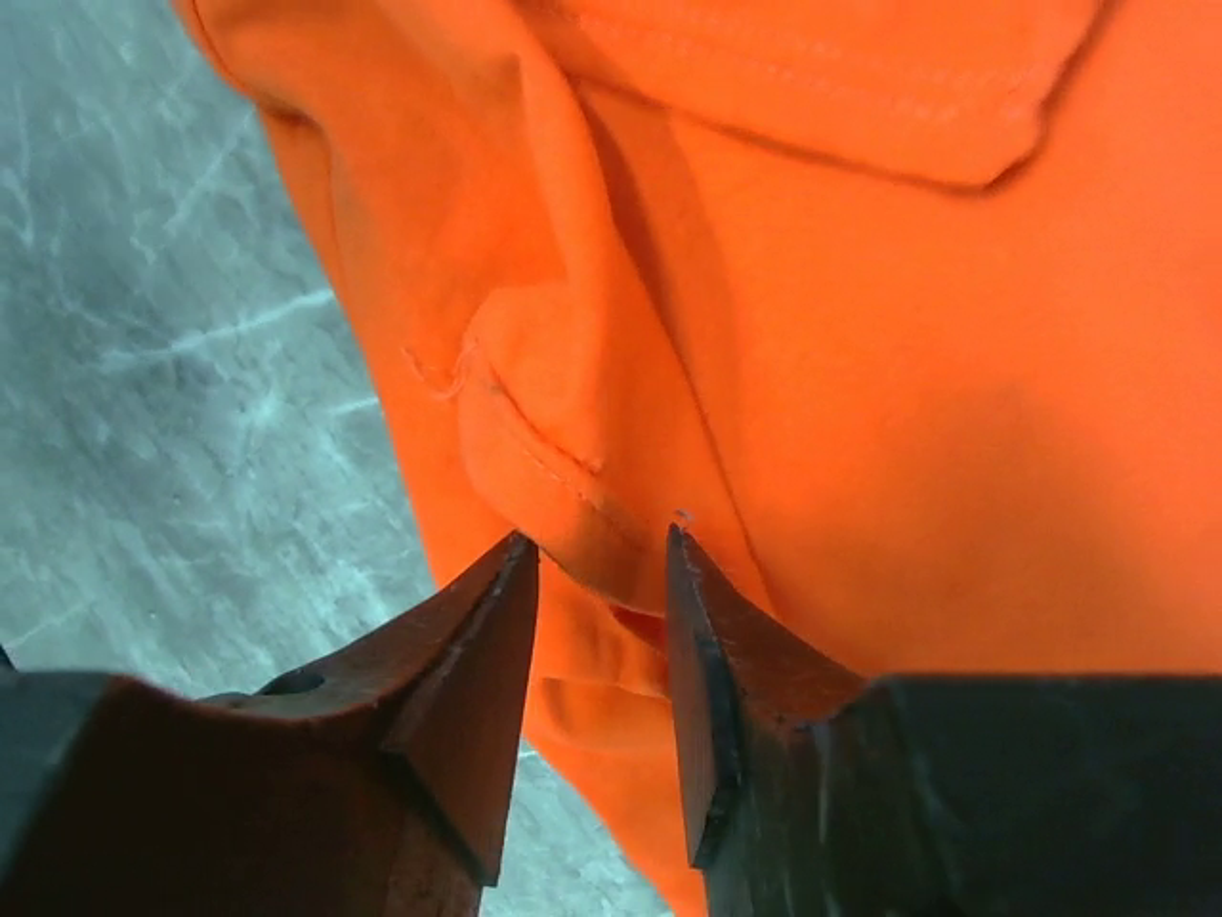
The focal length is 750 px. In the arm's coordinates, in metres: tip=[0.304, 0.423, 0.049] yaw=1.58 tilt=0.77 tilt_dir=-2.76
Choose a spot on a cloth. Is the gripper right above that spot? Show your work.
Cloth: pixel (842, 285)
Spot straight below the gripper: (599, 547)
Error right in the image ≈ 0.042 m
Error up in the image ≈ 0.051 m
Image right, in the arm's axes = (cos(yaw), sin(yaw)) = (cos(1.58), sin(1.58)) = (-0.009, 1.000)
Image up, in the arm's axes = (-sin(yaw), cos(yaw)) = (-1.000, -0.009)
Move = error right · image right + error up · image up = 0.042 · (-0.009, 1.000) + 0.051 · (-1.000, -0.009) = (-0.051, 0.042) m
Target = tip + move = (0.304, 0.423) + (-0.051, 0.042) = (0.253, 0.465) m
Length of the move = √((-0.051)² + 0.042²) = 0.066 m
Lined up (within 0.02 m)? 0.066 ≥ 0.02, so no
